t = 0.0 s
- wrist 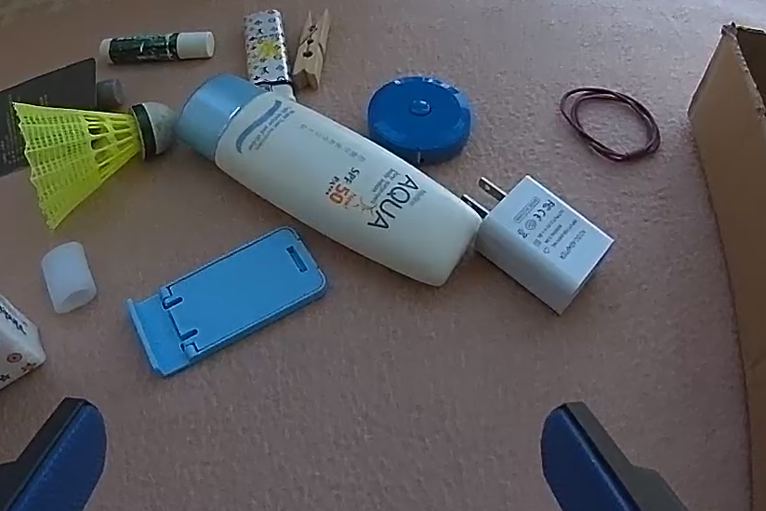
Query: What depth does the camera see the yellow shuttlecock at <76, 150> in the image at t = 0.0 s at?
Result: The camera is 24.0 cm from the yellow shuttlecock at <76, 150> in the image at t = 0.0 s.
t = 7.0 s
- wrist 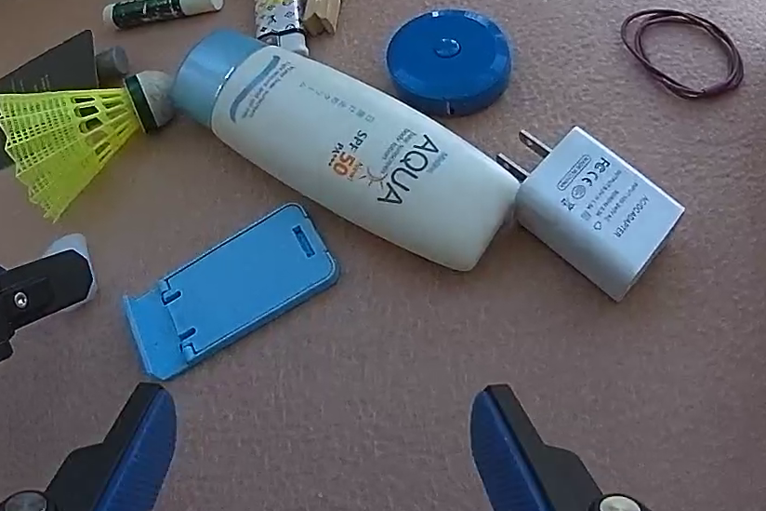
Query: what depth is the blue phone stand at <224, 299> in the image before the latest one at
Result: About 23.1 cm.
